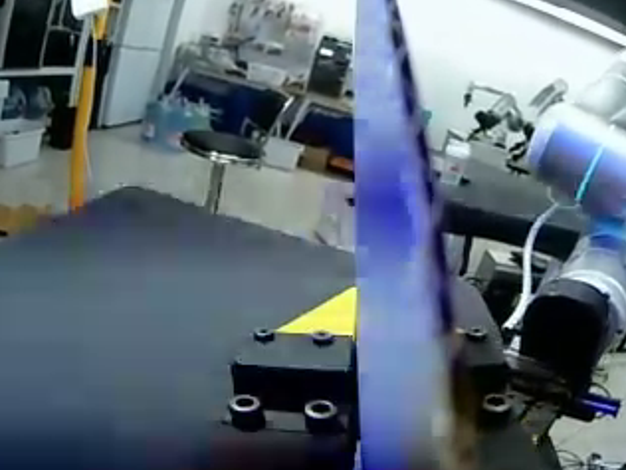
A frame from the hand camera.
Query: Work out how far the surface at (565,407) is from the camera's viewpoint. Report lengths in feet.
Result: About 0.9 feet.
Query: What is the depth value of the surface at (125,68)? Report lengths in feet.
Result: About 11.6 feet.
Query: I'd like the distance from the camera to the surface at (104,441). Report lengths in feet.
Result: About 0.9 feet.
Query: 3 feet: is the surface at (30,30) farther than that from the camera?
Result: Yes.
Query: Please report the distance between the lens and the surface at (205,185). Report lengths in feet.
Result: About 10.0 feet.
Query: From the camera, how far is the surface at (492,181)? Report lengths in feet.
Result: About 5.8 feet.
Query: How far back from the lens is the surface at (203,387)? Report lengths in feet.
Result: About 1.2 feet.
